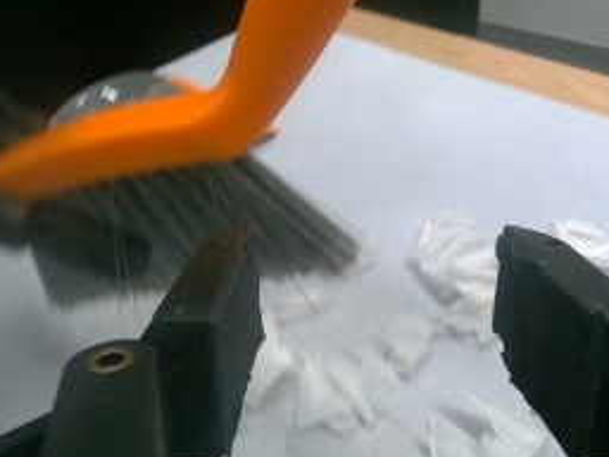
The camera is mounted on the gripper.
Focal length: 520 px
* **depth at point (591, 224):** 308 millimeters
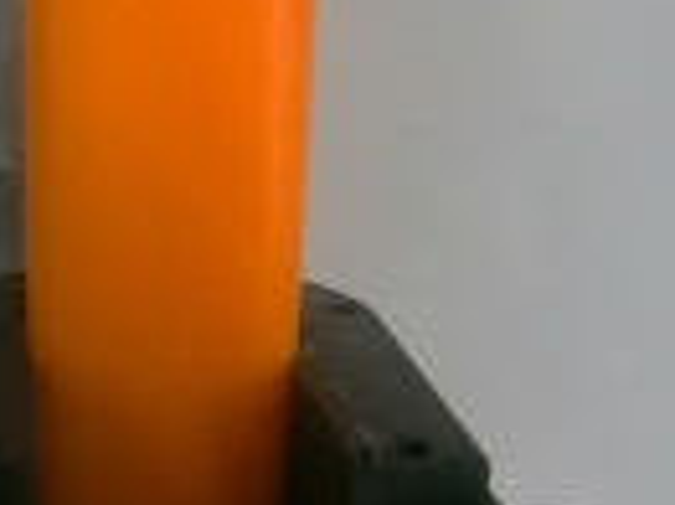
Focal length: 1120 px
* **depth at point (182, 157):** 84 millimeters
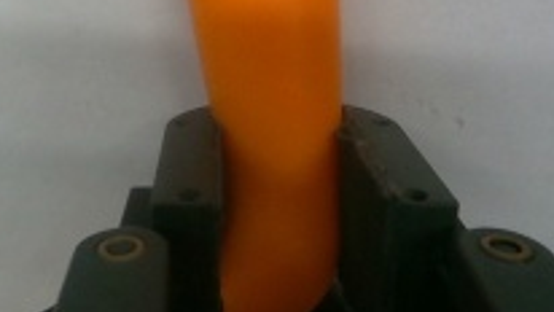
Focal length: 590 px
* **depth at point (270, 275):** 90 millimeters
